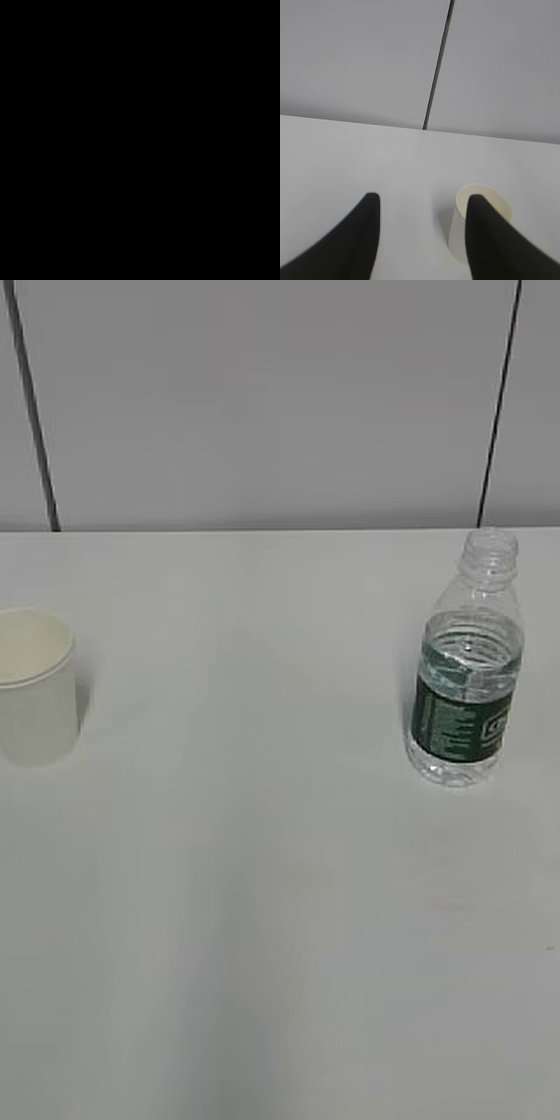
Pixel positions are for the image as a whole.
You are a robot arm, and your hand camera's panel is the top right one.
pre-approach gripper alignment for the cup at 459,230	42 millimetres to the right, 162 millimetres down.
measured depth of the cup at 459,230	344 millimetres.
